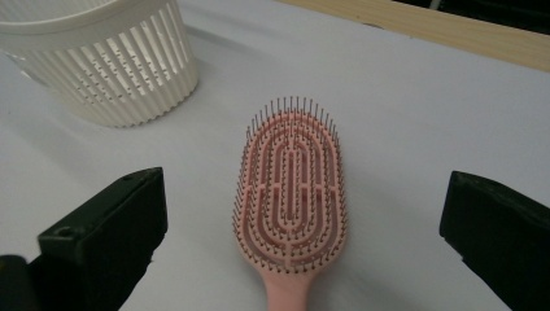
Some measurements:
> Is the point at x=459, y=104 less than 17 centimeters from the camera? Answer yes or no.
No.
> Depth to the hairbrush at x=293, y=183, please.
19.2 centimeters.
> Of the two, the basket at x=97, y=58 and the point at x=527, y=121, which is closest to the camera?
The basket at x=97, y=58.
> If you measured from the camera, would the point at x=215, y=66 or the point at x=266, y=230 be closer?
The point at x=266, y=230.
